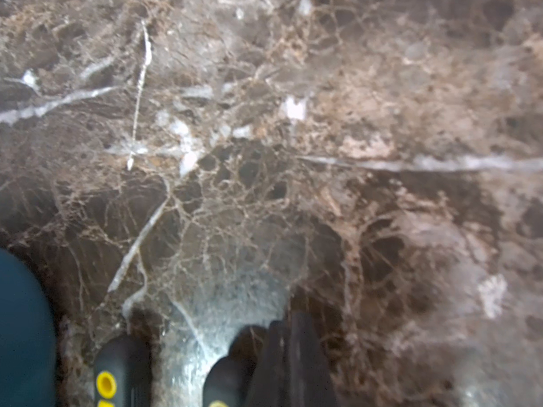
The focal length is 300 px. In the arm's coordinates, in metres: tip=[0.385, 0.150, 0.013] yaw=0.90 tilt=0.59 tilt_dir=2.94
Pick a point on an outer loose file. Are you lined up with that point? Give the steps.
Outer loose file: pixel (222, 398)
Going straight down, the gripper lands at: (287, 330)
Gap right in the picture: about -0.016 m
Gap up in the picture: about -0.015 m
Picture right, in the arm's axes = (cos(yaw), sin(yaw)) = (cos(0.90), sin(0.90)) = (0.622, 0.783)
Picture up, in the arm's axes = (-sin(yaw), cos(yaw)) = (-0.783, 0.622)
Move = gap right * picture right + gap up * picture up = -0.016 * (0.622, 0.783) + (-0.015) * (-0.783, 0.622) = (0.002, -0.022) m
Goal = tip + move = (0.385, 0.150) + (0.002, -0.022) = (0.387, 0.128) m
Distance to move = sqrt(0.002^2 + (-0.022)^2) = 0.022 m
Lined up (within 0.02 m)? 0.022 >= 0.02, so no
